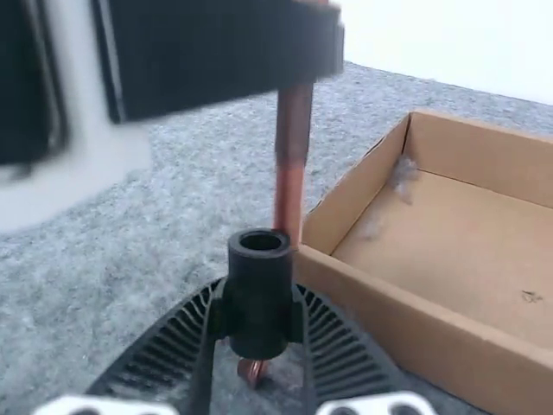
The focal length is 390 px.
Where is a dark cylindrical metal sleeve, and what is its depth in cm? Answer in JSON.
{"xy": [257, 287], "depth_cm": 10.5}
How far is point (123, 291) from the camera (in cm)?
19.4
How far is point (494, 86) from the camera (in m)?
0.387
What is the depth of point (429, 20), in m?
0.393
